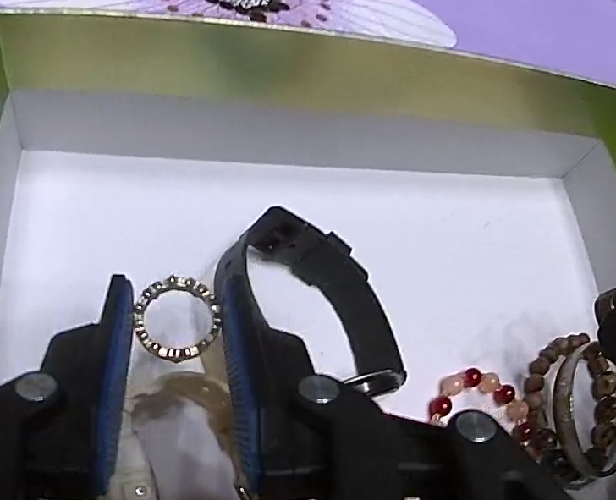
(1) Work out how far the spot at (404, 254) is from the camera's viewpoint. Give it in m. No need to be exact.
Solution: 0.21 metres
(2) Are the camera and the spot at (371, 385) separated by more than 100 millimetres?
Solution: Yep
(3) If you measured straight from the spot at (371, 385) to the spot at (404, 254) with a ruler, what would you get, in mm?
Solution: 68 millimetres
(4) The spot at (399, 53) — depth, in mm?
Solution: 158 millimetres
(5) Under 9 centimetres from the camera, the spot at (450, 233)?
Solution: Nope
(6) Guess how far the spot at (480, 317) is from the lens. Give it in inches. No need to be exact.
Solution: 8 inches
